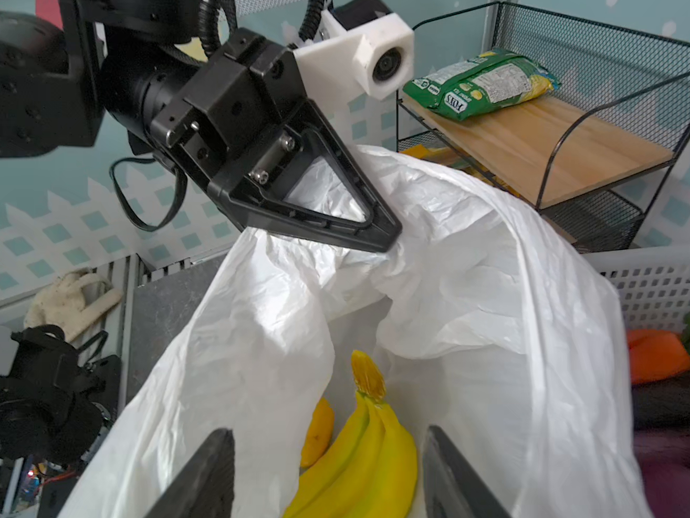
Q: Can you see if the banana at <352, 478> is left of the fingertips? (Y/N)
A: N
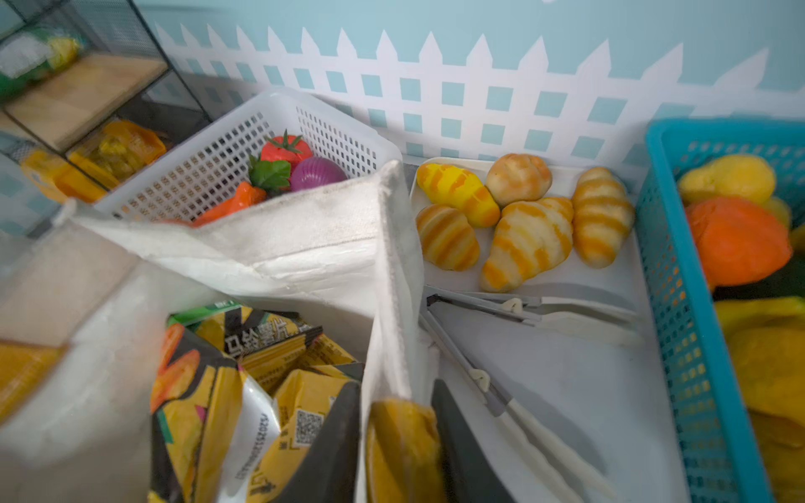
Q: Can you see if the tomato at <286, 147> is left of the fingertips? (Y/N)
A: Y
